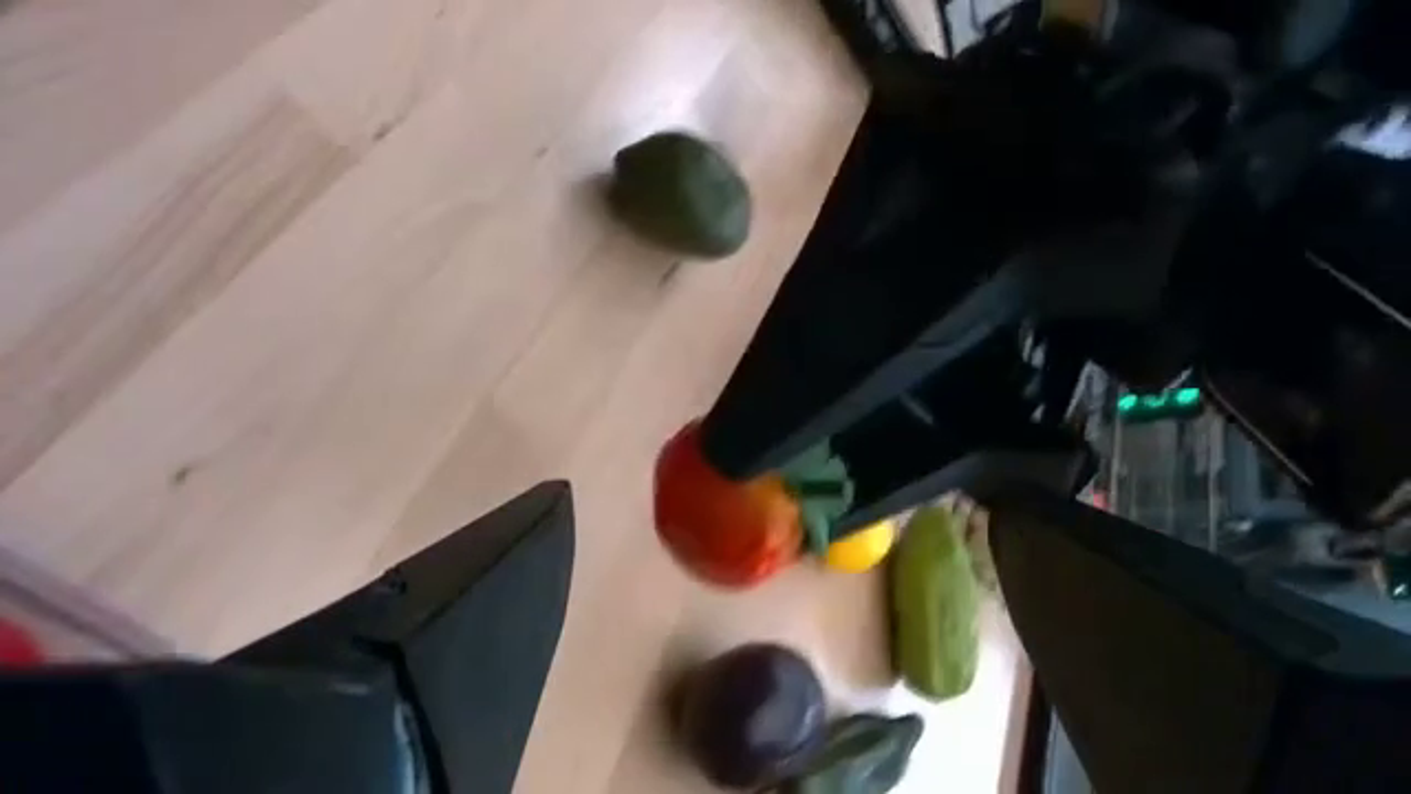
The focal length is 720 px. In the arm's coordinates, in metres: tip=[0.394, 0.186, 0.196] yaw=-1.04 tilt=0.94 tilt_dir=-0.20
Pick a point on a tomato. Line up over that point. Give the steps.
Tomato: at (724, 512)
Where the gripper would land: (724, 526)
Offset right in the picture ~ 0.000 m
Offset up in the picture ~ 0.002 m
Picture right, in the arm's axes = (cos(yaw), sin(yaw)) = (cos(-1.04), sin(-1.04)) = (0.506, -0.862)
Picture up, in the arm's axes = (-sin(yaw), cos(yaw)) = (0.862, 0.506)
Move = offset right * picture right + offset up * picture up = 0.000 * (0.506, -0.862) + 0.002 * (0.862, 0.506) = (0.002, 0.001) m
Goal = tip + move = (0.394, 0.186) + (0.002, 0.001) = (0.396, 0.187) m
Length of the move = sqrt(0.002**2 + 0.001**2) = 0.002 m
Lined up before moving (within 0.02 m)? 0.002 < 0.02, so yes
